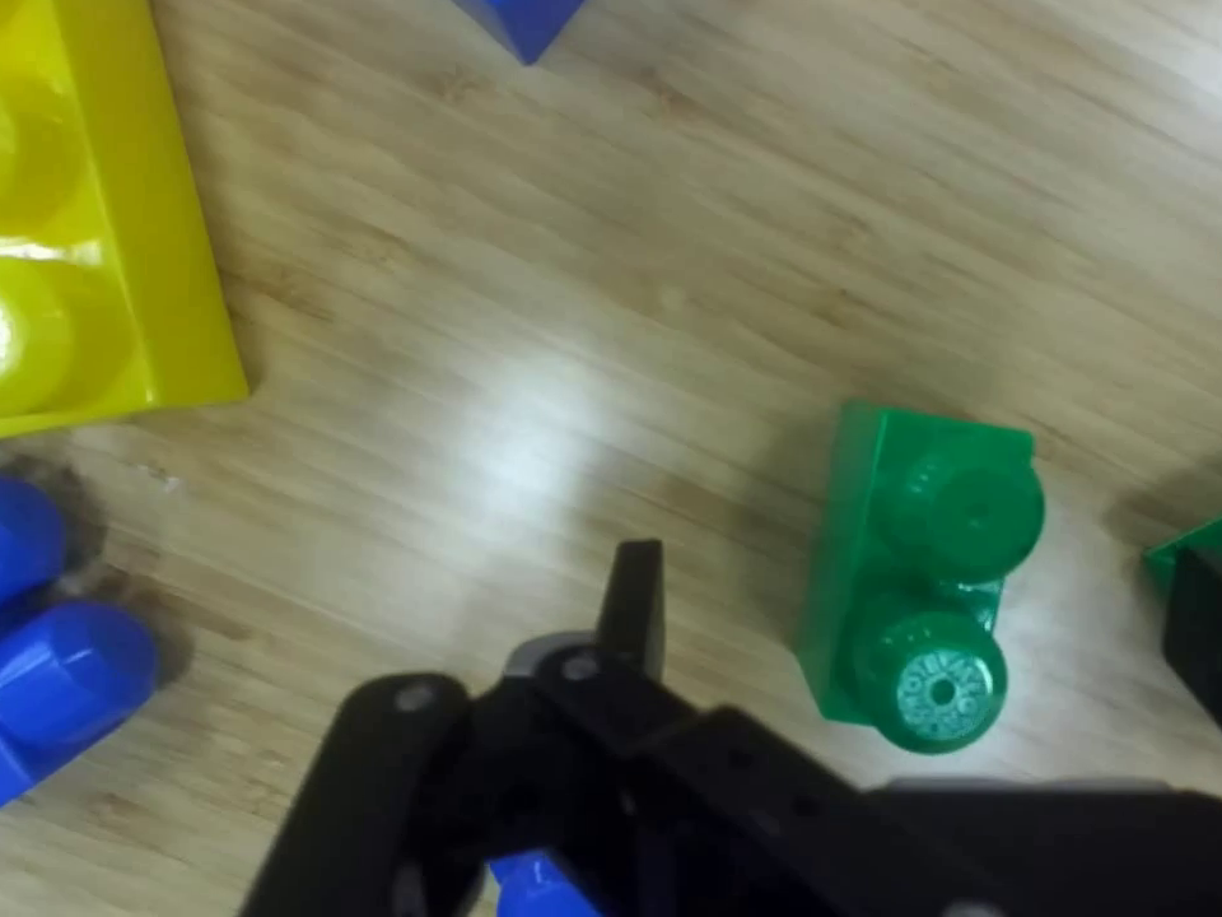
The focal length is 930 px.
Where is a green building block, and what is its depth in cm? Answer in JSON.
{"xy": [932, 524], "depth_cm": 16.3}
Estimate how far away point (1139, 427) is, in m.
0.220
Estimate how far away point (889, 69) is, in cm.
20.5
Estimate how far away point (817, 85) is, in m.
0.205
